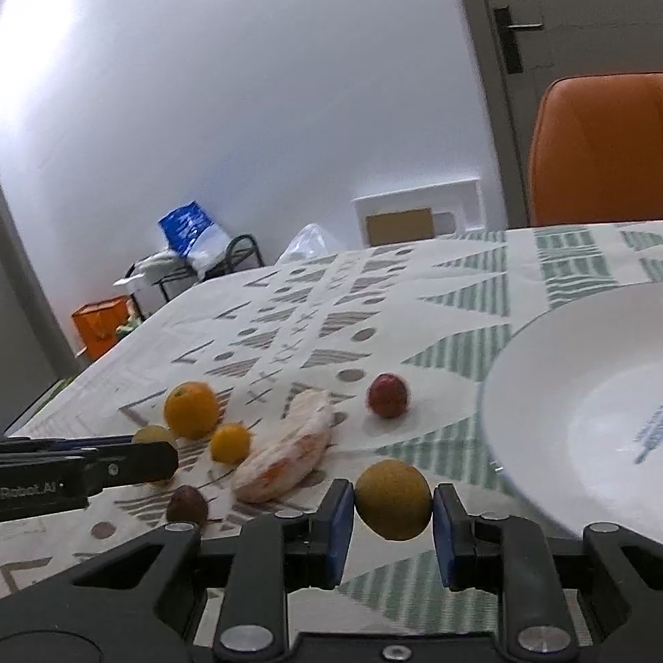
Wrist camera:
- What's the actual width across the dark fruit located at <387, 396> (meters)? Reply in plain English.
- The dark fruit located at <387, 396> has a width of 0.024 meters.
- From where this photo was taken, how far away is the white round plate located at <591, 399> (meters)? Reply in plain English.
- Seen from the camera, the white round plate located at <591, 399> lies at a depth of 0.251 meters.
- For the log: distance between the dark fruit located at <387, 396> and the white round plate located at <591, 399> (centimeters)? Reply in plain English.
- From the dark fruit located at <387, 396> to the white round plate located at <591, 399> it is 11.2 centimeters.
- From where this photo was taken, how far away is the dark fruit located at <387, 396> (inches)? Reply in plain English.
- Looking through the camera, the dark fruit located at <387, 396> is about 11.2 inches away.
